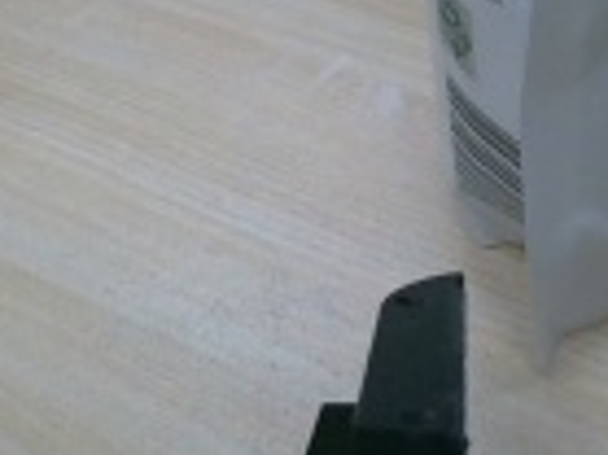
Please report the distance between the lens and the surface at column 308, row 299. Use mm.
=> 184 millimetres
What distance separates the surface at column 513, row 63 from the camera? Use mm.
=> 128 millimetres
whats closer to the camera the surface at column 365, row 295 or the pouch seen at column 601, row 10
=> the pouch seen at column 601, row 10
Say the depth of the surface at column 234, row 185. Use mm.
=> 208 millimetres
